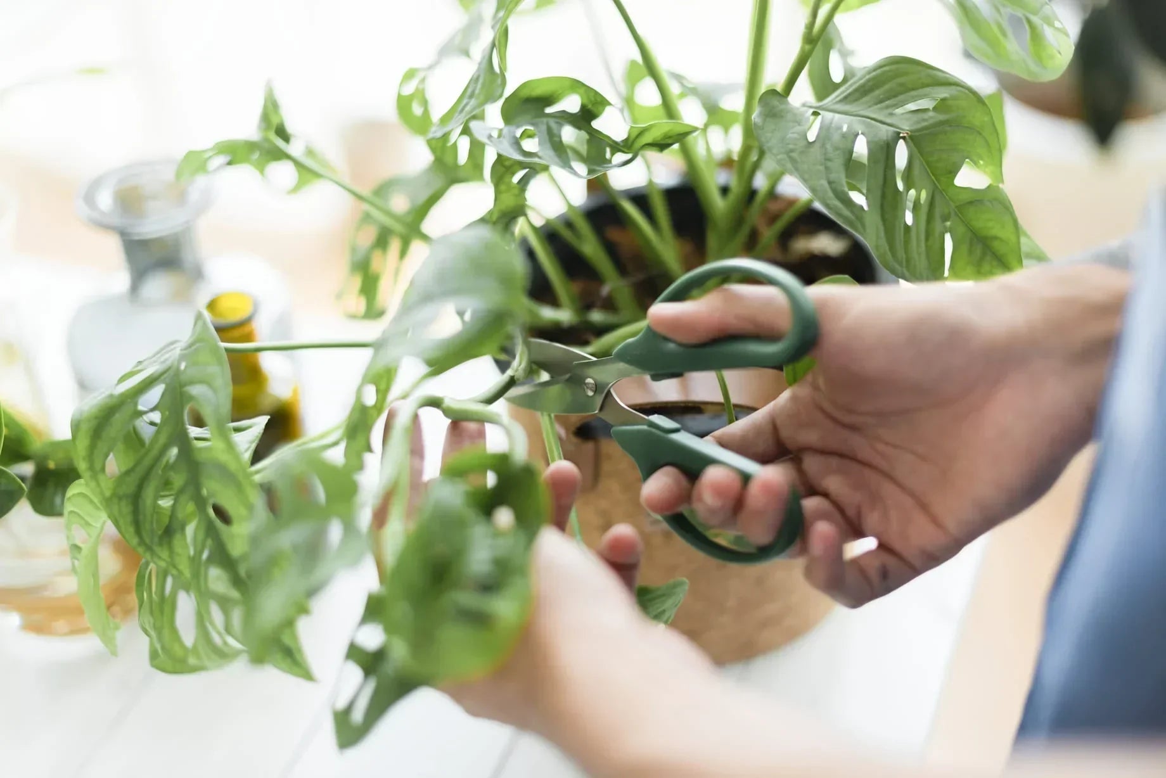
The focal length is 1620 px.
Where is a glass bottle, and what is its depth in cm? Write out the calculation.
Location: (160, 273)
Opposite edges: (111, 385), (199, 177)
Apparent span = √((199 - 111)² + (385 - 177)²) = 226 px
True span ≈ 12.1 cm
Depth = focal length × true span / apparent span = 1620 × 12.1 / 226 = 86.7 cm
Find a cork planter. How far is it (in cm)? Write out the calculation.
Location: (699, 408)
Opposite edges: (684, 184), (716, 660)
Apparent span = √((716 - 684)² + (660 - 184)²) = 477 px
True span ≈ 23.6 cm
Depth = focal length × true span / apparent span = 1620 × 23.6 / 477 = 80.2 cm
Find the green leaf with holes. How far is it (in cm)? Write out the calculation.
Location: (181, 499)
Opposite edges: (153, 356), (212, 664)
Apparent span = √((212 - 153)² + (664 - 356)²) = 314 px
True span ≈ 12.8 cm
Depth = focal length × true span / apparent span = 1620 × 12.8 / 314 = 66.0 cm
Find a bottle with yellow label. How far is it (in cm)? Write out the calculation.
Location: (256, 374)
Opposite edges: (224, 293), (284, 442)
Apparent span = √((284 - 224)² + (442 - 293)²) = 161 px
True span ≈ 8.6 cm
Depth = focal length × true span / apparent span = 1620 × 8.6 / 161 = 86.5 cm
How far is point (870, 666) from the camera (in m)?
0.855
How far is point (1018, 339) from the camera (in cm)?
68.9
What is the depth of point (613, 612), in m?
0.570
